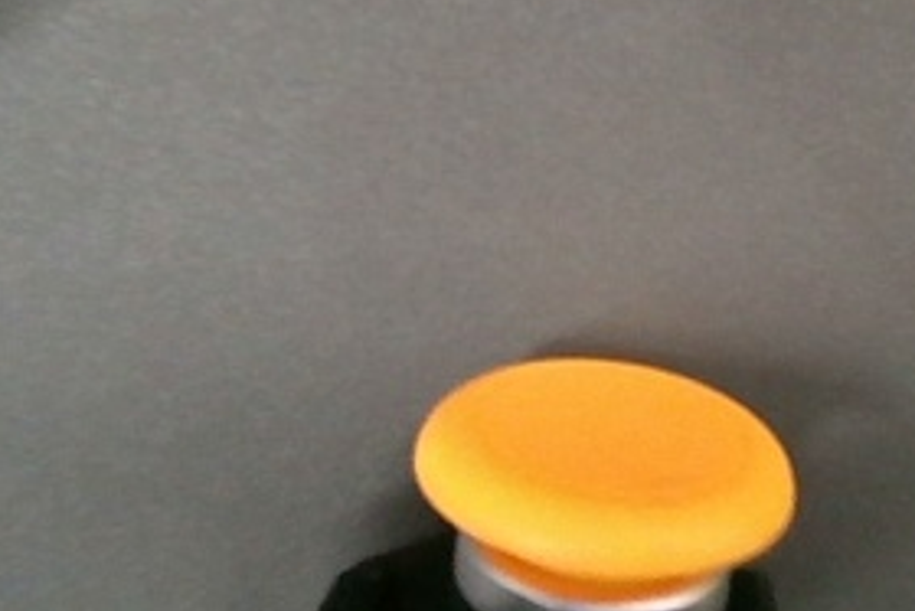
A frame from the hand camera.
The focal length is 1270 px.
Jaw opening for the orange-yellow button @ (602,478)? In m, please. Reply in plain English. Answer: The orange-yellow button @ (602,478): about 0.039 m.
